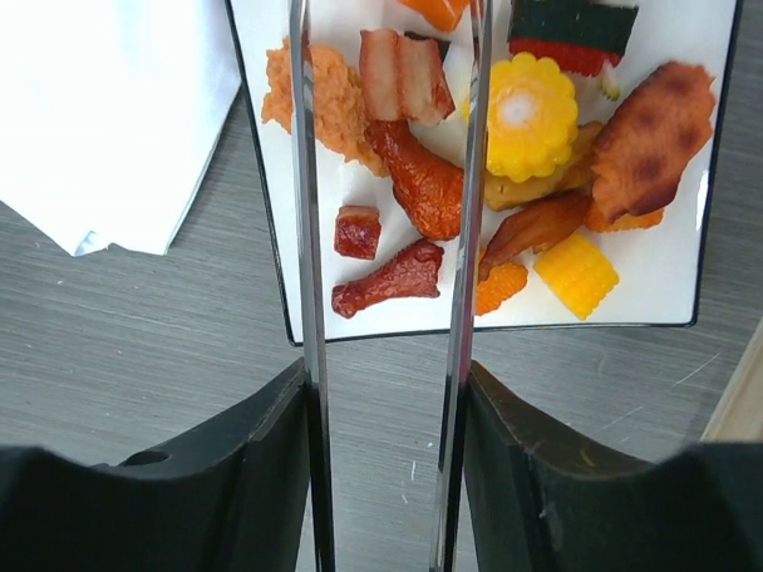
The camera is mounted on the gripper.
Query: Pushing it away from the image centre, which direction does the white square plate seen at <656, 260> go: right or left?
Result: right
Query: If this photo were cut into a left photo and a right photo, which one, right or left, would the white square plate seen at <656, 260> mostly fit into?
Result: right
